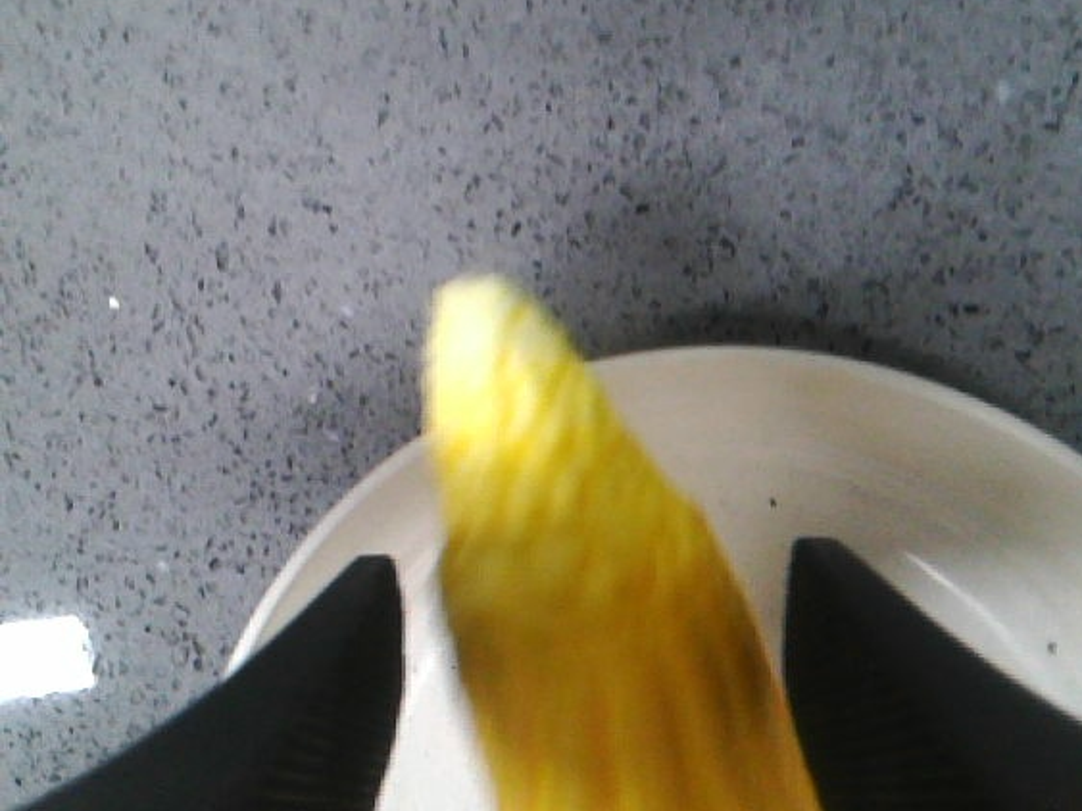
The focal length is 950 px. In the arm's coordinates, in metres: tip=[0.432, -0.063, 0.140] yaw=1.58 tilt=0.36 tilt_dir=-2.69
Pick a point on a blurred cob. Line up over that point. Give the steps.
Blurred cob: pixel (598, 623)
Where the gripper would land: (595, 603)
Gap right in the image ~ 0.003 m
Gap up in the image ~ 0.002 m
Image right, in the arm's axes = (cos(yaw), sin(yaw)) = (cos(1.58), sin(1.58)) = (-0.009, 1.000)
Image up, in the arm's axes = (-sin(yaw), cos(yaw)) = (-1.000, -0.009)
Move = gap right * image right + gap up * image up = 0.003 * (-0.009, 1.000) + 0.002 * (-1.000, -0.009) = (-0.002, 0.003) m
Goal = tip + move = (0.432, -0.063) + (-0.002, 0.003) = (0.430, -0.060) m
Length of the move = sqrt((-0.002)**2 + 0.003**2) = 0.004 m
Lined up before moving (within 0.02 m)? 0.004 < 0.02, so yes
